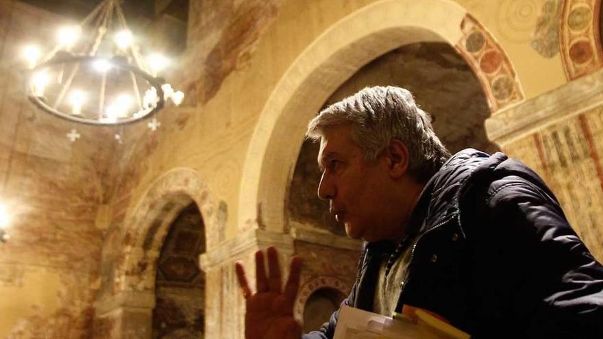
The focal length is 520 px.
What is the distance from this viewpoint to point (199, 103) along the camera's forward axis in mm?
7699

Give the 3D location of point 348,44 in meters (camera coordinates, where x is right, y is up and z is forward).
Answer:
(0.48, 1.29, 5.37)

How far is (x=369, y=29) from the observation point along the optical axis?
16.9 ft

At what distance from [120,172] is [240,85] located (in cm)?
382

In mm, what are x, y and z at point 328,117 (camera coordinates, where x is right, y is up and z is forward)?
(91, 175, 1745)

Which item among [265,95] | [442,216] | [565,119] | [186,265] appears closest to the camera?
[442,216]

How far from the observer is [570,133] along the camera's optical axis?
3.32 meters

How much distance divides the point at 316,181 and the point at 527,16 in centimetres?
336

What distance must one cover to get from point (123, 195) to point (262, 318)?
8426 mm

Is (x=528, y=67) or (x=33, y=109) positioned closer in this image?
(x=528, y=67)

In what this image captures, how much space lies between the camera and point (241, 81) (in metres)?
6.94

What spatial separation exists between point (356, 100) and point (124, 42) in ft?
17.0

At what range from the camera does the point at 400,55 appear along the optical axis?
20.0ft

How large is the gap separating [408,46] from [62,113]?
421cm

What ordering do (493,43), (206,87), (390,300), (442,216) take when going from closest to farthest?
(442,216)
(390,300)
(493,43)
(206,87)

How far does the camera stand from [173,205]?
817cm

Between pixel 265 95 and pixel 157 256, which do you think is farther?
pixel 157 256

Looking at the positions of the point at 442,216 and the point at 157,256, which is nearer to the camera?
the point at 442,216

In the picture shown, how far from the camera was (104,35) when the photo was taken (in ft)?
23.2

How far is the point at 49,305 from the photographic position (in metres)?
8.61

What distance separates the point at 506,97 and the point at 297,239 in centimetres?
313

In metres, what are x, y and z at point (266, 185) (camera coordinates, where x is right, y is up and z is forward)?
(-0.41, -0.19, 6.07)

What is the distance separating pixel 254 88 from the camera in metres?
6.66
